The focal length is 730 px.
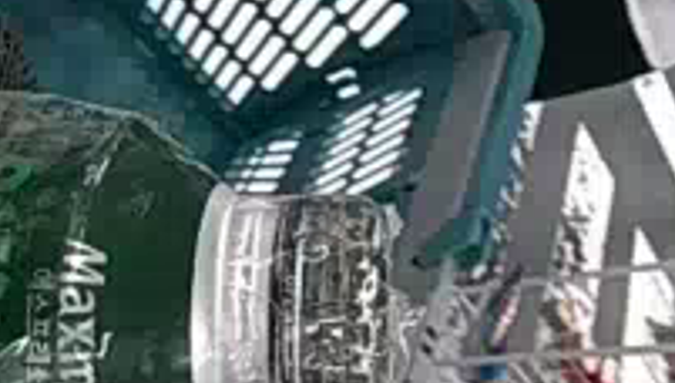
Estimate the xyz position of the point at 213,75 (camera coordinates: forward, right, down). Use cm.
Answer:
(52.0, -8.7, -8.0)

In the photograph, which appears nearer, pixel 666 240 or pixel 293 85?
pixel 293 85

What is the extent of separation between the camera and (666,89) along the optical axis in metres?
4.756

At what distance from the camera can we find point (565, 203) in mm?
3165

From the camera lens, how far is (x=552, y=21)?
139.4cm

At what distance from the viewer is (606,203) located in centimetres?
351.9

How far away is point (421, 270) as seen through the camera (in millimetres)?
318

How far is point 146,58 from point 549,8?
1048 millimetres

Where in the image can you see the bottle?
(48, 287)

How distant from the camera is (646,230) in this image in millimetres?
3904

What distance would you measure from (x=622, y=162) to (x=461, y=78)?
3713mm

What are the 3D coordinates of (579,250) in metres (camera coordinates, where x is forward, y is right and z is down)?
(3.163, 1.041, 0.259)

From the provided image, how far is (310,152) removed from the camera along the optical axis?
460 mm

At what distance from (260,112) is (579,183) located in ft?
9.884

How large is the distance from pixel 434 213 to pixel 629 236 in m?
3.653

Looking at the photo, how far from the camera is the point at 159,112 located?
519mm
